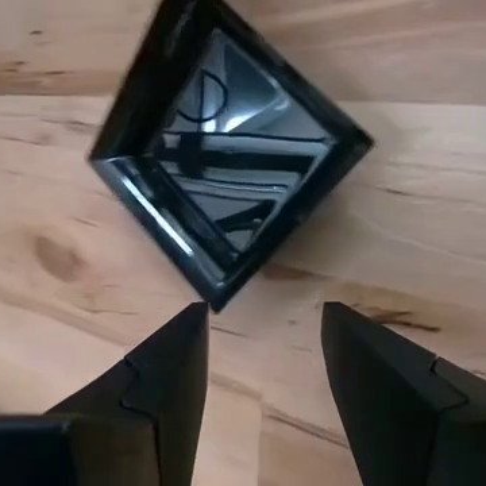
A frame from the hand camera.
side shift to align with the small square black dish at [226, 149] (meters; count right as positive): -0.012
the small square black dish at [226, 149] forward offset from fingertips along the approach axis (meters): 0.020
vertical gripper jog to the small square black dish at [226, 149] in wrist frame (meters; count up as positive): 0.038
